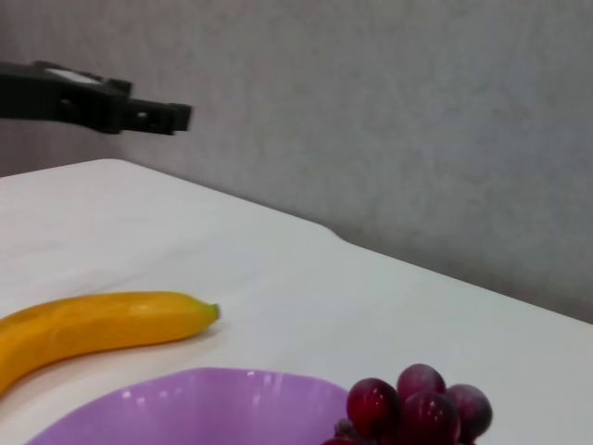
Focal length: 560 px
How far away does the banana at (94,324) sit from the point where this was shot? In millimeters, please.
419 millimetres.

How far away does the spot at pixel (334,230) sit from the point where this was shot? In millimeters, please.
717 millimetres.

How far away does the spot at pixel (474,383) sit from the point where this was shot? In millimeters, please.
432 millimetres.

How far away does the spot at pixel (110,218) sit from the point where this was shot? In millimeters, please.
677 millimetres.

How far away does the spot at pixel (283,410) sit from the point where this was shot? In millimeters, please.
364 millimetres.

